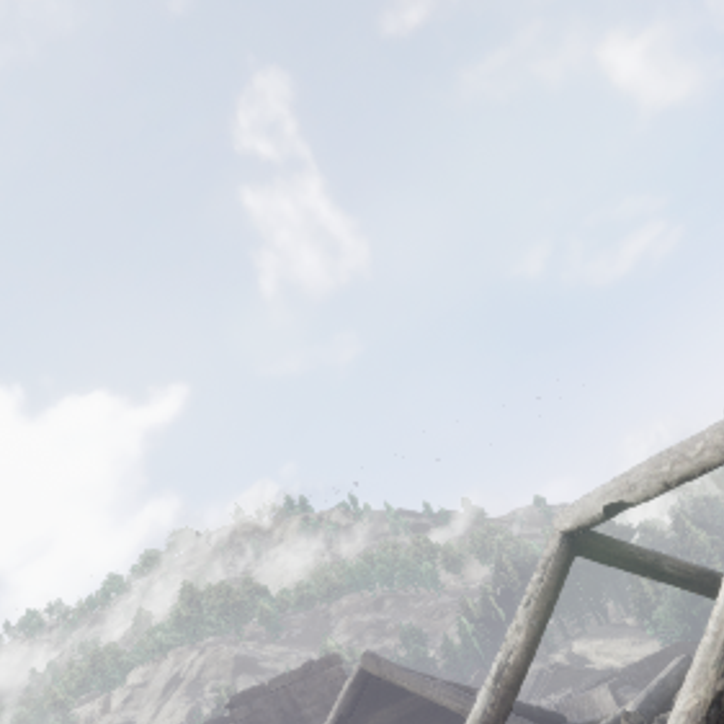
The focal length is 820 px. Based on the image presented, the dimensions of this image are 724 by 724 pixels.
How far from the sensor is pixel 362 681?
66.0 ft

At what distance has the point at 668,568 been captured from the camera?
43.4 feet

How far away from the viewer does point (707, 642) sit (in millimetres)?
7405

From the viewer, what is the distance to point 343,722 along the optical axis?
1960 centimetres

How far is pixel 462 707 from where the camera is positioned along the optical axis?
61.9 ft

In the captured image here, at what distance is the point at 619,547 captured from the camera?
13080 millimetres

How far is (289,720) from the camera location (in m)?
28.0

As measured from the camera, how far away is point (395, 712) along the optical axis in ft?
66.4

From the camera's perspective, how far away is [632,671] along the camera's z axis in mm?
47637

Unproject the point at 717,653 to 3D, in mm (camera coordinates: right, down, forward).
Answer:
(2937, 2383, 7252)
